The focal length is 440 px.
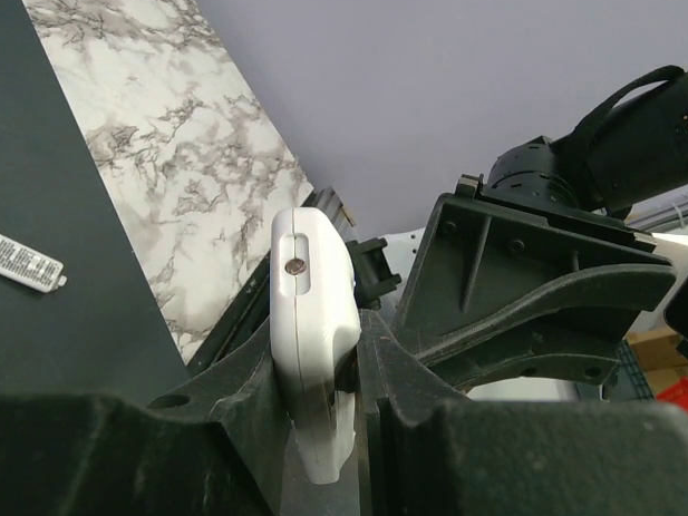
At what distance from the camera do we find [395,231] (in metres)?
0.844

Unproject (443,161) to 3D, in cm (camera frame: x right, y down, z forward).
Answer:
(17.1, -16.7, 75.3)

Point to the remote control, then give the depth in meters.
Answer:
(311, 282), 0.101 meters

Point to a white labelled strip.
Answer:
[22,260]

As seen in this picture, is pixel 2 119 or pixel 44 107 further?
pixel 44 107

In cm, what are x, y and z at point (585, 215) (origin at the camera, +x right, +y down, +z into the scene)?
(10.9, -1.9, 19.4)

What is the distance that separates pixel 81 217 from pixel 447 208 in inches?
10.89

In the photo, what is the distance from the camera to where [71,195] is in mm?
325

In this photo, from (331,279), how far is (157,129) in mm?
470

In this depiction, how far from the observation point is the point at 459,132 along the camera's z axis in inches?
28.47

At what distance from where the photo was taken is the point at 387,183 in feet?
2.612

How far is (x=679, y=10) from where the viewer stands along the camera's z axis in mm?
582

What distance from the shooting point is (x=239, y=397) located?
0.253 ft

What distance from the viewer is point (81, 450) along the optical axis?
3.4 cm

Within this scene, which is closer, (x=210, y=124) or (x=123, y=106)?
(x=123, y=106)

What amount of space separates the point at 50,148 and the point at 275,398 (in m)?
0.322

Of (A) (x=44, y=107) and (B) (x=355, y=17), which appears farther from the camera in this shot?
(B) (x=355, y=17)

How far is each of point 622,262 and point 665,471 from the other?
173 mm

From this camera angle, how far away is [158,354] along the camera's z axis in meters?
0.338
